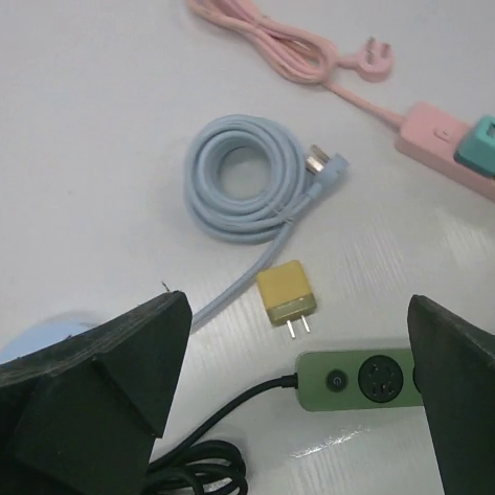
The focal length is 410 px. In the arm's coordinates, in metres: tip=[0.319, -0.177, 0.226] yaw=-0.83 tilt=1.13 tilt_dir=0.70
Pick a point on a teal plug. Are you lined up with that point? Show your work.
Teal plug: at (491, 145)
Spot straight below the gripper: (284, 331)
Gap right in the picture ~ 0.163 m
Gap up in the picture ~ 0.146 m
Picture right, in the arm's axes = (cos(yaw), sin(yaw)) = (cos(-0.83), sin(-0.83)) = (0.675, -0.738)
Picture up, in the arm's axes = (-sin(yaw), cos(yaw)) = (0.738, 0.675)
Move = gap right * picture right + gap up * picture up = 0.163 * (0.675, -0.738) + 0.146 * (0.738, 0.675) = (0.218, -0.022) m
New position = tip + move = (0.319, -0.177) + (0.218, -0.022) = (0.537, -0.199) m
Length of the move = sqrt(0.218**2 + (-0.022)**2) = 0.219 m
Lined up (within 0.02 m)? 0.219 >= 0.02, so no
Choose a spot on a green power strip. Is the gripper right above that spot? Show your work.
Green power strip: at (336, 379)
Spot straight below the gripper: (284, 331)
Gap right in the picture ~ 0.041 m
Gap up in the picture ~ -0.039 m
Picture right, in the arm's axes = (cos(yaw), sin(yaw)) = (cos(-0.83), sin(-0.83)) = (0.675, -0.738)
Picture up, in the arm's axes = (-sin(yaw), cos(yaw)) = (0.738, 0.675)
Move = gap right * picture right + gap up * picture up = 0.041 * (0.675, -0.738) + (-0.039) * (0.738, 0.675) = (-0.001, -0.057) m
New position = tip + move = (0.319, -0.177) + (-0.001, -0.057) = (0.318, -0.234) m
Length of the move = sqrt((-0.001)**2 + (-0.057)**2) = 0.057 m
Lined up (within 0.02 m)? 0.057 >= 0.02, so no
